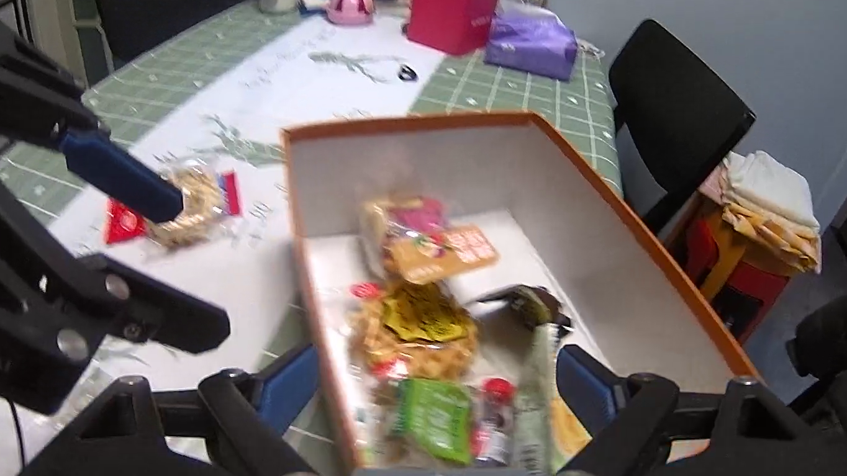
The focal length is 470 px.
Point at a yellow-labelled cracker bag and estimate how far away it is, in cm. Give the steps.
Position in the image: (413, 324)
Edges: (351, 325), (477, 334)
Apparent span = sqrt((477 - 351)^2 + (334 - 325)^2) = 126 px
Physical span ≈ 8.7 cm
Depth = focal length * physical span / apparent span = 470 * 8.7 / 126 = 32.5 cm
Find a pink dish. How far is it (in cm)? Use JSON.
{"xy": [351, 6], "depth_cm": 77.4}
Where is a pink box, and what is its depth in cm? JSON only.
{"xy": [453, 11], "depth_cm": 69.8}
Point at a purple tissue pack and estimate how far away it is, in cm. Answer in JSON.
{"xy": [531, 42], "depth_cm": 70.0}
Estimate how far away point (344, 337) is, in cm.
32.7
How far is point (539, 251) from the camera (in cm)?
41.3
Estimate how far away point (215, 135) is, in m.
0.50
